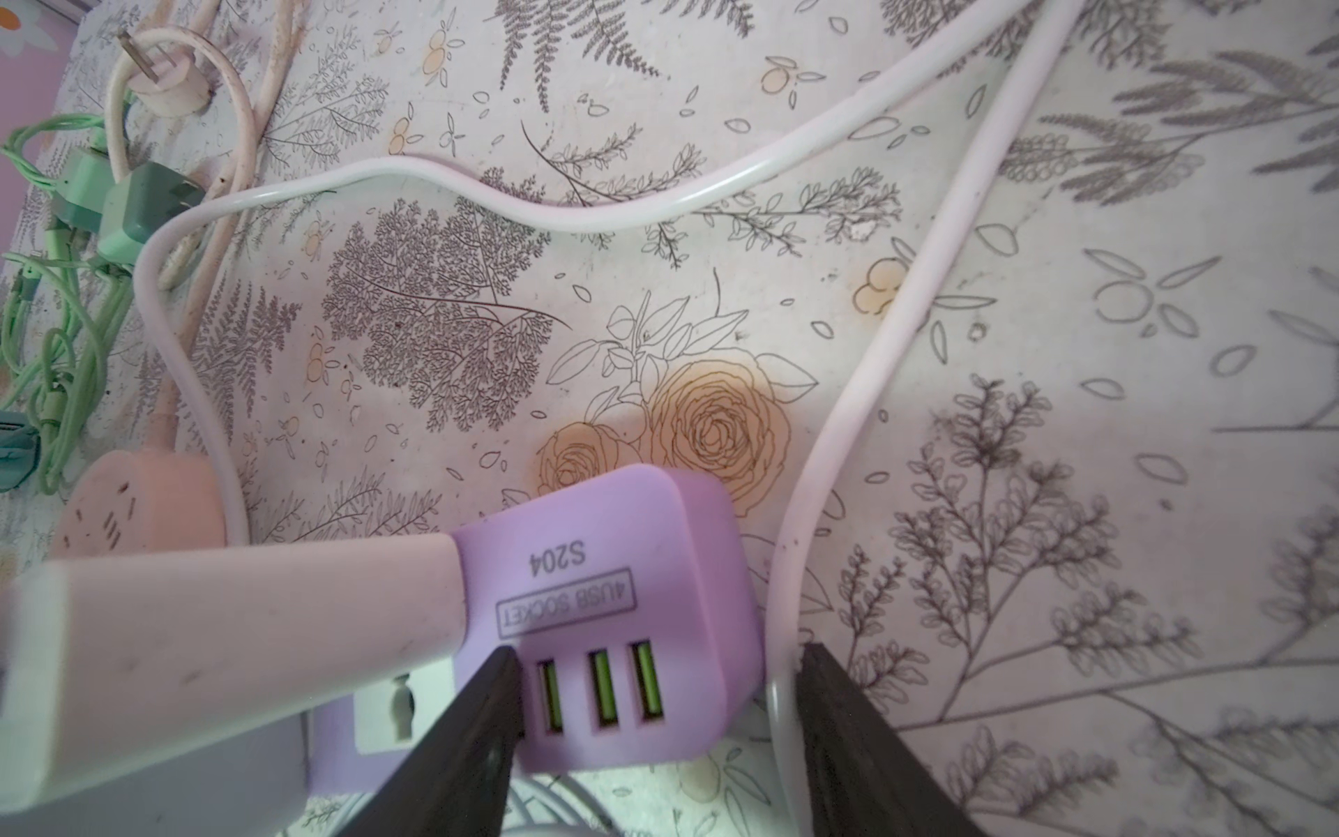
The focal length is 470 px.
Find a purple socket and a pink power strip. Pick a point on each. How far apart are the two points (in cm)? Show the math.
Purple socket: at (616, 552), depth ≈ 9.2 cm
Pink power strip: at (138, 499), depth ≈ 18.4 cm
Gap across the image ≈ 19.7 cm
Depth gap = 18.4 - 9.2 = 9.2 cm
Straight-line distance = √(gap across the image² + depth gap²) = √(19.7² + 9.2²) = 21.7 cm
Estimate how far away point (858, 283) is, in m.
0.110
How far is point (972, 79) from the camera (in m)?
0.107
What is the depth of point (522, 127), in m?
0.169
